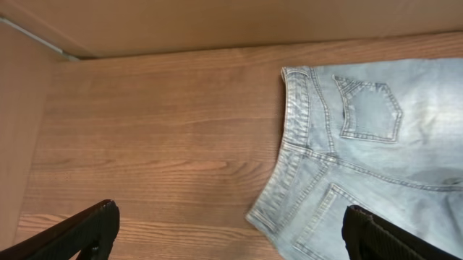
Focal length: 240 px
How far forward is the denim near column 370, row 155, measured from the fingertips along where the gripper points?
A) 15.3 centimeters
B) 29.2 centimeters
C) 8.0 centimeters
B
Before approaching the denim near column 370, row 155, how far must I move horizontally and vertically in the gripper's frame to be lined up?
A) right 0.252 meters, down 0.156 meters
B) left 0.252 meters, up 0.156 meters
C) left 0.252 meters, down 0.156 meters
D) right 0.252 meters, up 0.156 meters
A
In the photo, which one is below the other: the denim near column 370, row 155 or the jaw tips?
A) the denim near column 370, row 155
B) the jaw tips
B
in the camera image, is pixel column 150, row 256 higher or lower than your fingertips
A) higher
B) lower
B
